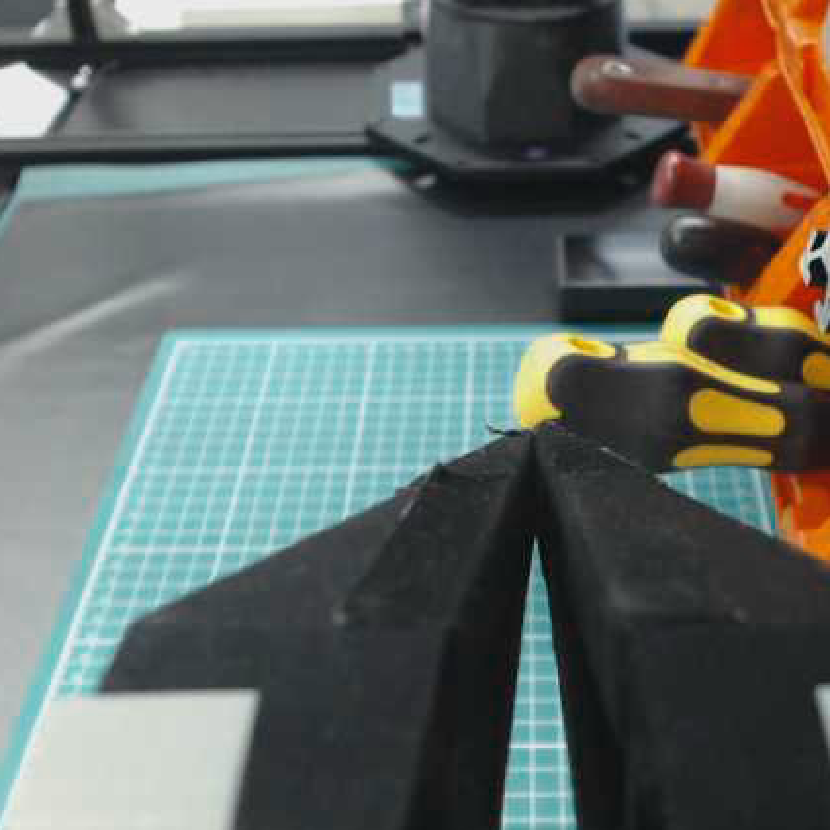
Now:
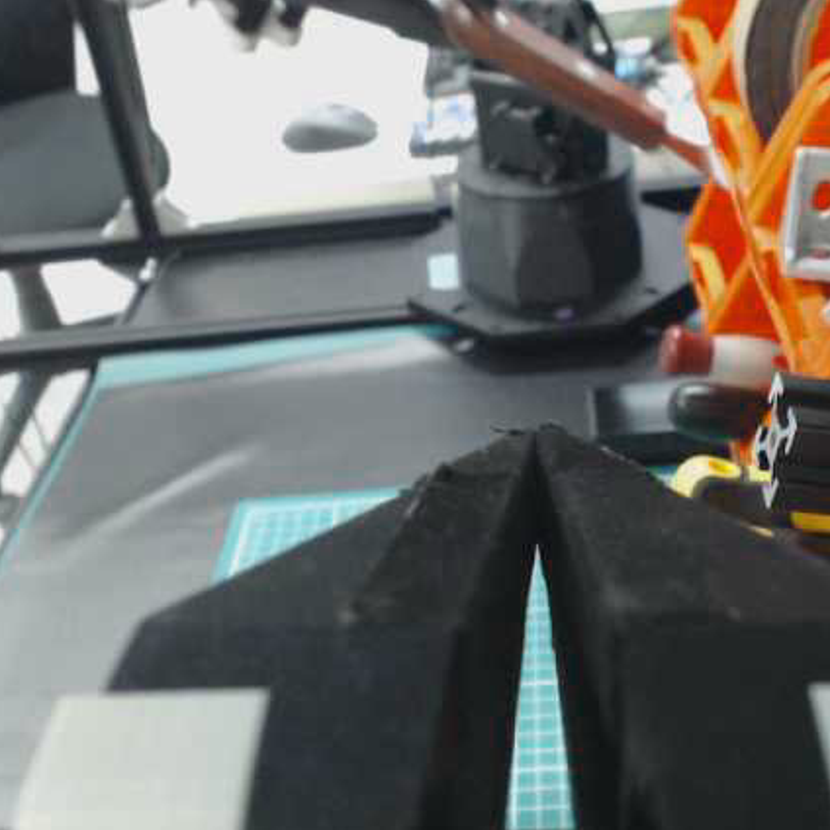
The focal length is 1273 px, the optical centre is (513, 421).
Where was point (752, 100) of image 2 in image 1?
out of view
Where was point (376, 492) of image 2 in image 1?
[318, 335]
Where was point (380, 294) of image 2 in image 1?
[336, 119]
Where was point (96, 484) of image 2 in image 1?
[11, 303]
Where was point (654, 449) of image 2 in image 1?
[627, 304]
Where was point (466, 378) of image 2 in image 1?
[425, 218]
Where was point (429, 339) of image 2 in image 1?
[387, 172]
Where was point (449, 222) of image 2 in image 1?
[416, 46]
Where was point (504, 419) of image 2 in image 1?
[464, 263]
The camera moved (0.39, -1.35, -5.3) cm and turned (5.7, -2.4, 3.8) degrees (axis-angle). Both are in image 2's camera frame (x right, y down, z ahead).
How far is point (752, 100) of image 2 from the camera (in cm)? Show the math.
Same point in image 1: out of view, so can't triangulate
Estimated depth ≈ 38.5 cm
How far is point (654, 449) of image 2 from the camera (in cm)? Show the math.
Same point in image 1: (627, 304)
Lens distortion: small
Corrected for the turn = (627, 304) rotated by (-5.7, 2.4, -3.8) degrees = (677, 422)
Disparity in y = 422 − 449 = -27 px
Pixels from centre = 422 − 421 = 1 px
Depth = (focal length × move down − pixels from centre × move ahead) ÷ disparity = (1273 × (-1.35) − 1 × (-5.3)) ÷ (-27) = (-1718.55 − (-5.3)) ÷ (-27) = -1713.25 ÷ (-27) = 63.5 cm
